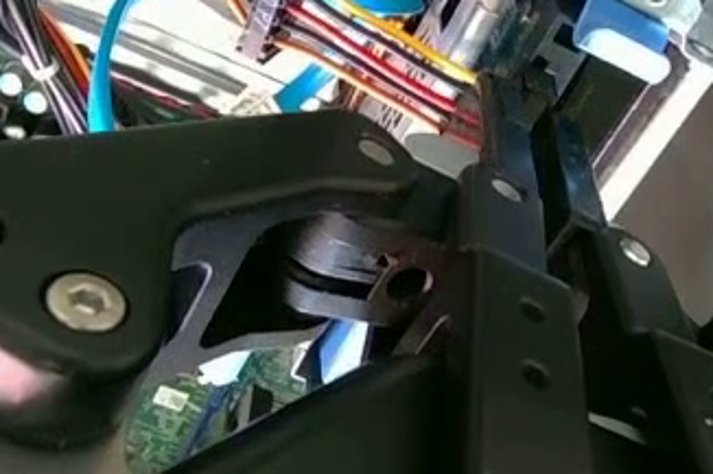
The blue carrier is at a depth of 6 inches.
